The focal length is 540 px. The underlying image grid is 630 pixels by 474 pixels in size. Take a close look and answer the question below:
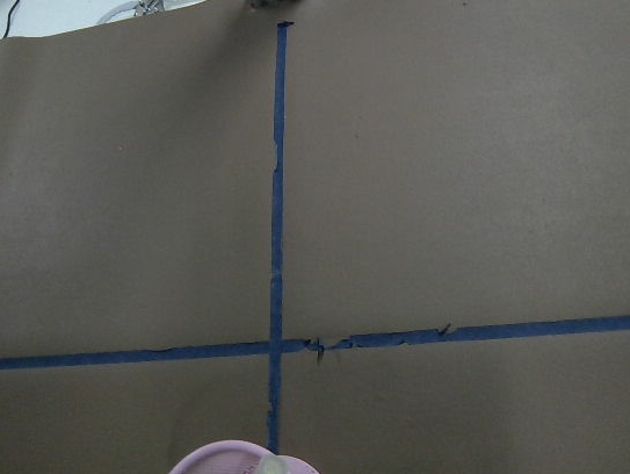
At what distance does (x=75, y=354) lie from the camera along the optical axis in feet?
1.505

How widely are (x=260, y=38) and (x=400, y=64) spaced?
15.7 cm

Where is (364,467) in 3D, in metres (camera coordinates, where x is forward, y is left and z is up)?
(0.370, -0.034, -0.157)

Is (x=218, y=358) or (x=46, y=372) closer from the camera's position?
(x=218, y=358)

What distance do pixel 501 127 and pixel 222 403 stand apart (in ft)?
1.046

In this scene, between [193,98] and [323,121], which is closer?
[323,121]

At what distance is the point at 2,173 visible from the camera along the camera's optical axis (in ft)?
1.869

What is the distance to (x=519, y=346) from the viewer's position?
37.7cm

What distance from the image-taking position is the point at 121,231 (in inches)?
19.73

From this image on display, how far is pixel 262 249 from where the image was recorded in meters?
0.458

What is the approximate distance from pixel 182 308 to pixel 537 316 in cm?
27.8

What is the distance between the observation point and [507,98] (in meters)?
0.461

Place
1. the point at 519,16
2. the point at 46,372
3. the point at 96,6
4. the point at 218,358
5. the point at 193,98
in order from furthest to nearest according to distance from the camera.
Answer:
the point at 96,6 → the point at 193,98 → the point at 519,16 → the point at 46,372 → the point at 218,358

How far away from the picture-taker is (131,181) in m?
0.523

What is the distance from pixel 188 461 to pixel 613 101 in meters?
0.415

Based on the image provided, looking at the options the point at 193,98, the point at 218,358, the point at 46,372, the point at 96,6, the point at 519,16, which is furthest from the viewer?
the point at 96,6

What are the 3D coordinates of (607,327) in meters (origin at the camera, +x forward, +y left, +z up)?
(0.369, -0.200, -0.062)

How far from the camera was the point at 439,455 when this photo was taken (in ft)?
1.188

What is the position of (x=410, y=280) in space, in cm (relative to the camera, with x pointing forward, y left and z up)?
(41.5, -7.3, -3.4)

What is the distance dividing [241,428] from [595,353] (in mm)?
254

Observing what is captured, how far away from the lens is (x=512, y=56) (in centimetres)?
47.7

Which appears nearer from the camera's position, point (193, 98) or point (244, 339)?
point (244, 339)

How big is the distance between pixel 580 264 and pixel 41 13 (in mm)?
863
